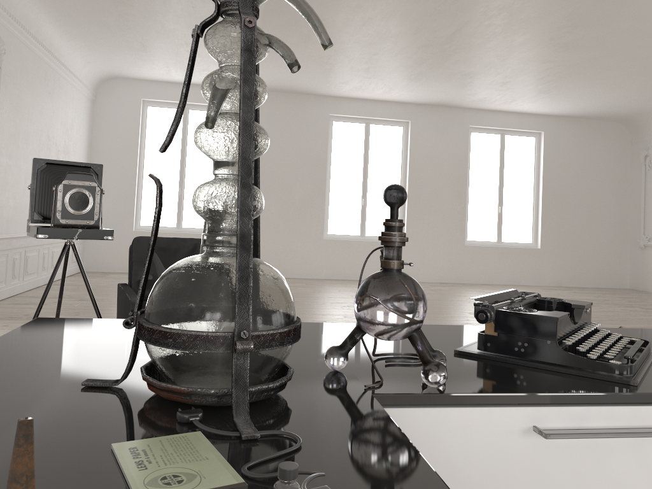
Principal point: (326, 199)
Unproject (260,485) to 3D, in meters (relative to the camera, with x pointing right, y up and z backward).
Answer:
(-0.06, -0.26, -0.51)

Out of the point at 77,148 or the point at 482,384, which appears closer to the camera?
the point at 482,384

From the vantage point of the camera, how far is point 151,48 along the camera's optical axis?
906cm

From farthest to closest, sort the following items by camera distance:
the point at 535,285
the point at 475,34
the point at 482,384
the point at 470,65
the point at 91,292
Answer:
the point at 535,285, the point at 470,65, the point at 475,34, the point at 91,292, the point at 482,384

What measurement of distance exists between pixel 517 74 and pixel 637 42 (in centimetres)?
209

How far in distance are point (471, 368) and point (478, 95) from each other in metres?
10.7

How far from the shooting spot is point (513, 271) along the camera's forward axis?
12.4 metres

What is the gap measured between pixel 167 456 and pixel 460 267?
12117 mm

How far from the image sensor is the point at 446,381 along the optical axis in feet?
2.79

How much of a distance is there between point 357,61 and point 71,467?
9078 mm

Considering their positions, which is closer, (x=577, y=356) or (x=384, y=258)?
(x=384, y=258)

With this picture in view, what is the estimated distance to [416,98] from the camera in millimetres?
11627

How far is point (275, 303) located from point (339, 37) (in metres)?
7.75

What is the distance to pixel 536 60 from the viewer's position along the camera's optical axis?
28.6 ft

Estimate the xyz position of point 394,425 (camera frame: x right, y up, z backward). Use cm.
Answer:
(8, -27, -69)

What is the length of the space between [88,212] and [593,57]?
7.55 meters

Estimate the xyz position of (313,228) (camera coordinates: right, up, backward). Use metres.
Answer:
(-0.26, -0.60, -11.68)

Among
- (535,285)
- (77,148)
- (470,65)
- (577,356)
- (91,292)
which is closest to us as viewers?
(577,356)

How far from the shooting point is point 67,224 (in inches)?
156

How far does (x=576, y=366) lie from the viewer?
99 cm

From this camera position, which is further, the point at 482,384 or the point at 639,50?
the point at 639,50

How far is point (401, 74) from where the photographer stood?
9893 mm

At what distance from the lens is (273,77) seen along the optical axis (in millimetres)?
10541
